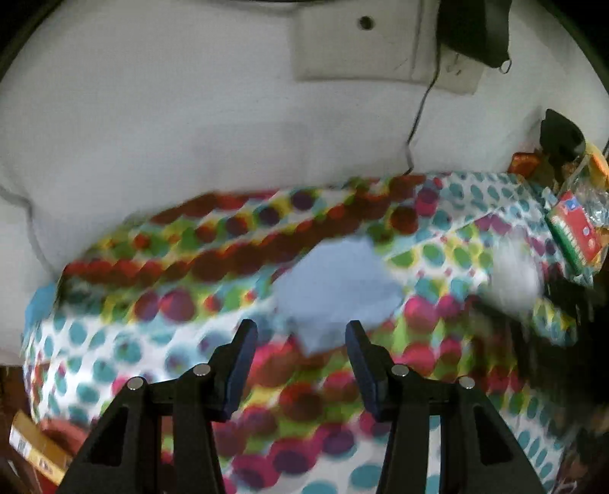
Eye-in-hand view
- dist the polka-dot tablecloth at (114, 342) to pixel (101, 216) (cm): 10.7
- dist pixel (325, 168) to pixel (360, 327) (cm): 13.9
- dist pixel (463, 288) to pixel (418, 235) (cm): 6.3
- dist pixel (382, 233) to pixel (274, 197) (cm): 9.7
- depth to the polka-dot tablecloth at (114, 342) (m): 0.132
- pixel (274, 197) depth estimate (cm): 18.8
